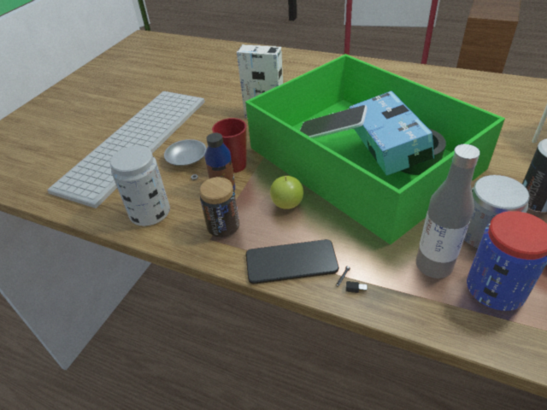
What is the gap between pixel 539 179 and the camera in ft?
2.54

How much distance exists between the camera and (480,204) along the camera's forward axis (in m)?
0.71

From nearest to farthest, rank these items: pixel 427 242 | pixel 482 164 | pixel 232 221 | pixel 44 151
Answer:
pixel 427 242
pixel 232 221
pixel 482 164
pixel 44 151

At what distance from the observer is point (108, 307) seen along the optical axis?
1.80 metres

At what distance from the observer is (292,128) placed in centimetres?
84.8

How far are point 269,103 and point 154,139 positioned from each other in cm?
28.6

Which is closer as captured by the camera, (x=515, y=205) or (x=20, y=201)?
(x=515, y=205)

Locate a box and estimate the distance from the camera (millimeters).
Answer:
[394,134], 831 millimeters

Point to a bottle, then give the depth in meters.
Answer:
(448, 216), 0.631 meters

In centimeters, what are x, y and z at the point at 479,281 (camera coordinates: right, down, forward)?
(30.3, 11.3, 66.4)

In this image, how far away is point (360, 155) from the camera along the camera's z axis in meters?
0.96

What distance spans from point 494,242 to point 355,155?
1.338 ft

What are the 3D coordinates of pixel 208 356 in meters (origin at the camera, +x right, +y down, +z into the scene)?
(-0.243, 0.569, 1.667)

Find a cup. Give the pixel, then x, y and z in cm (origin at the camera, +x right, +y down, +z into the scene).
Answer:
(233, 142), at (-8.0, -12.6, 88.9)

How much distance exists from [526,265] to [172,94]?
0.93 meters

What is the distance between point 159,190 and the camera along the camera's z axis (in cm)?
81.9

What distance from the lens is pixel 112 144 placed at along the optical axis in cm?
103.1

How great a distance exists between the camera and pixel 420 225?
810 mm

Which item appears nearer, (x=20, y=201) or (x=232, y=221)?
(x=232, y=221)

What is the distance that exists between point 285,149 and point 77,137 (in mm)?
546

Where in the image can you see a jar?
(510, 260)
